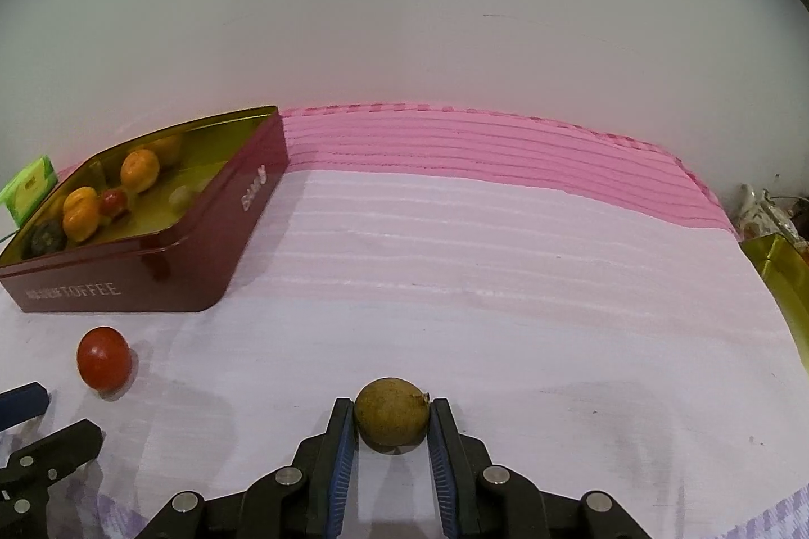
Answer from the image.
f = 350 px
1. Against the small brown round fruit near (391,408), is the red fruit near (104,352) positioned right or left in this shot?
left
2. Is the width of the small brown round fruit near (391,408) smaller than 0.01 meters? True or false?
false
